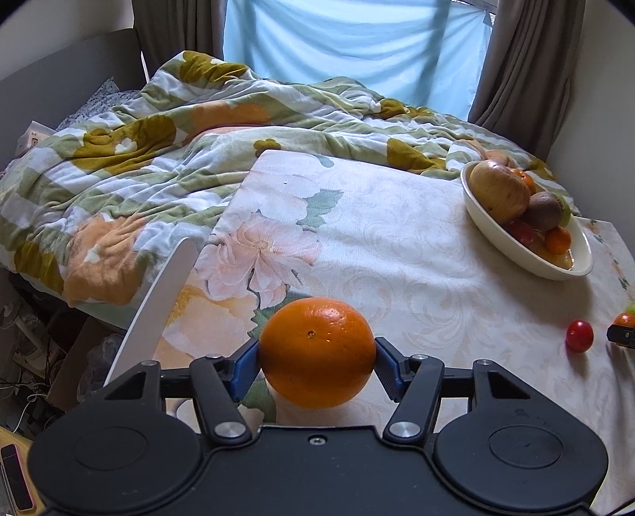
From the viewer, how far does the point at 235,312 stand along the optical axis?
192 mm

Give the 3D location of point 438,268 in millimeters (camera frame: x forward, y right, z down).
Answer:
(235, 102, -8)

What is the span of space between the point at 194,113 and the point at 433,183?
69.3 centimetres

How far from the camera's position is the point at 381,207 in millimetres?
281

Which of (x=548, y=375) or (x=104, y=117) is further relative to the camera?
(x=104, y=117)

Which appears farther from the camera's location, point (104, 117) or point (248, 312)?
point (104, 117)

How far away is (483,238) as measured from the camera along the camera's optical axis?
0.270 meters

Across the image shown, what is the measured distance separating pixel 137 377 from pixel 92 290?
1.667 ft

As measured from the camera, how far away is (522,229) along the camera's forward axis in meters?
0.247

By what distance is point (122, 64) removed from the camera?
856 mm

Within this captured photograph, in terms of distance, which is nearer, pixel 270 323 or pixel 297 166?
pixel 270 323

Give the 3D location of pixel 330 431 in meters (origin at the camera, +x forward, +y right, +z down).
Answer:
(0.062, 0.003, 0.036)

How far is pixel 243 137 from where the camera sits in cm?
63.8

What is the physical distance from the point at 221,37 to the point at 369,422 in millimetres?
1517

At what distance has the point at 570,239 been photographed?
24.2 cm

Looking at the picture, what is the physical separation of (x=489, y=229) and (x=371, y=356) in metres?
0.197

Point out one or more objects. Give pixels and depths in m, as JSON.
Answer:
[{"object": "big orange", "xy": [317, 353], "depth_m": 0.119}, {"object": "flowered tablecloth", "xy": [397, 253], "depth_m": 0.242}]

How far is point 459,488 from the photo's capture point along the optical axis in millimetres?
41
